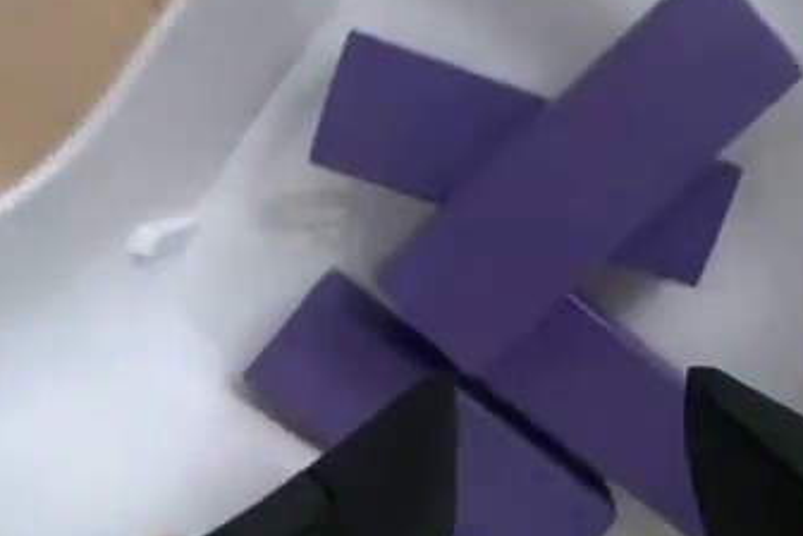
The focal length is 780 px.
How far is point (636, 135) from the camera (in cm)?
13.0
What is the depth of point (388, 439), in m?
0.08
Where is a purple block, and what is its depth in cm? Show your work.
Pixel: (691, 75)
Endpoints: (419, 327), (757, 16)
Apparent span = √((757 - 419)² + (327 - 16)²) = 459 px
Physical span ≈ 7.7 cm
Distance from the camera = focal length · physical span / apparent span = 780 · 7.7 / 459 = 13.1 cm
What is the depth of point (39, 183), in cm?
9.1
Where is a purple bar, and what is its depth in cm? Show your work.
Pixel: (584, 381)
Endpoints: (589, 462), (662, 362)
Apparent span = √((662 - 589)² + (462 - 362)²) = 124 px
Physical span ≈ 2.4 cm
Distance from the camera = focal length · physical span / apparent span = 780 · 2.4 / 124 = 15.1 cm
